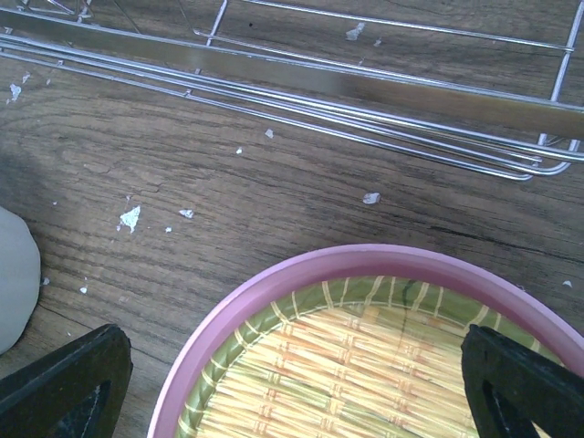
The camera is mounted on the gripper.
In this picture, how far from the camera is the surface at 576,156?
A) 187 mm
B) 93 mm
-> A) 187 mm
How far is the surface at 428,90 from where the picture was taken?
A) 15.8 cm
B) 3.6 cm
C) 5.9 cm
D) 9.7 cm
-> D) 9.7 cm
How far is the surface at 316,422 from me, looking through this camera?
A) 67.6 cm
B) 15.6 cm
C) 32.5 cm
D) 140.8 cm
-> B) 15.6 cm
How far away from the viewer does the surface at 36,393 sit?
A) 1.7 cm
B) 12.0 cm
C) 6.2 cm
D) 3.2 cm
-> C) 6.2 cm
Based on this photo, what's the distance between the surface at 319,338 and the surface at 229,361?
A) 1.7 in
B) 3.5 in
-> A) 1.7 in
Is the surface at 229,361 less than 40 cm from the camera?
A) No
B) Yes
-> B) Yes
